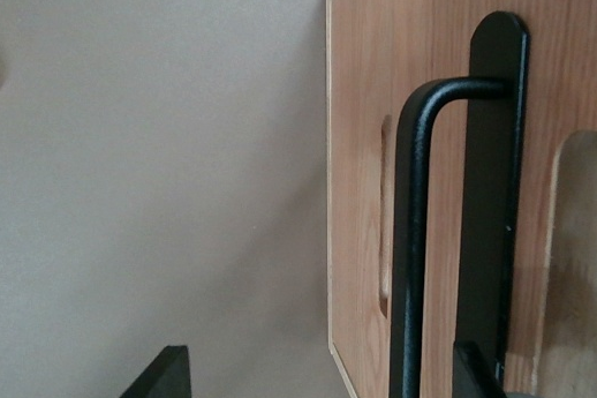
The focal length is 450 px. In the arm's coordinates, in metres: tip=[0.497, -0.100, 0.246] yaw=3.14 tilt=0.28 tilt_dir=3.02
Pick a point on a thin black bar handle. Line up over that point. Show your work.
Thin black bar handle: at (425, 102)
Spot straight below the gripper: (261, 196)
Offset right in the image ~ 0.031 m
Offset up in the image ~ 0.082 m
Image right, in the arm's axes = (cos(yaw), sin(yaw)) = (cos(3.14), sin(3.14)) = (-1.000, 0.002)
Image up, in the arm's axes = (-sin(yaw), cos(yaw)) = (-0.002, -1.000)
Move = offset right * image right + offset up * image up = 0.031 * (-1.000, 0.002) + 0.082 * (-0.002, -1.000) = (-0.031, -0.082) m
New position = tip + move = (0.497, -0.100) + (-0.031, -0.082) = (0.466, -0.182) m
Length of the move = sqrt((-0.031)**2 + (-0.082)**2) = 0.088 m
Lined up before moving (within 0.02 m)? 0.088 >= 0.02, so no
